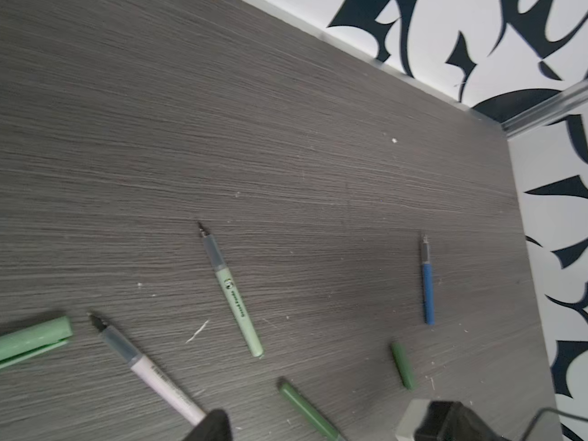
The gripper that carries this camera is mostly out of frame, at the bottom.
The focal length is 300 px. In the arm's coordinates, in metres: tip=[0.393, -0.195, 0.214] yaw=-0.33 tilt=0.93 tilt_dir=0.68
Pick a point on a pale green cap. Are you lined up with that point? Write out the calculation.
Pale green cap: pixel (4, 347)
Going straight down, the gripper lands at: (194, 379)
Error right in the image ≈ -0.112 m
Error up in the image ≈ 0.024 m
Image right, in the arm's axes = (cos(yaw), sin(yaw)) = (cos(-0.33), sin(-0.33)) = (0.946, -0.324)
Image up, in the arm's axes = (-sin(yaw), cos(yaw)) = (0.324, 0.946)
Move = error right * image right + error up * image up = -0.112 * (0.946, -0.324) + 0.024 * (0.324, 0.946) = (-0.098, 0.059) m
New position = tip + move = (0.393, -0.195) + (-0.098, 0.059) = (0.295, -0.136) m
Length of the move = sqrt((-0.098)^2 + 0.059^2) = 0.114 m
Lined up (within 0.02 m)? 0.114 >= 0.02, so no
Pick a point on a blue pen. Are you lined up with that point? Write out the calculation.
Blue pen: pixel (427, 281)
Going straight down, the gripper lands at: (194, 379)
Error right in the image ≈ 0.294 m
Error up in the image ≈ 0.108 m
Image right, in the arm's axes = (cos(yaw), sin(yaw)) = (cos(-0.33), sin(-0.33)) = (0.946, -0.324)
Image up, in the arm's axes = (-sin(yaw), cos(yaw)) = (0.324, 0.946)
Move = error right * image right + error up * image up = 0.294 * (0.946, -0.324) + 0.108 * (0.324, 0.946) = (0.313, 0.007) m
New position = tip + move = (0.393, -0.195) + (0.313, 0.007) = (0.706, -0.188) m
Length of the move = sqrt(0.313^2 + 0.007^2) = 0.313 m
Lined up (within 0.02 m)? 0.313 >= 0.02, so no
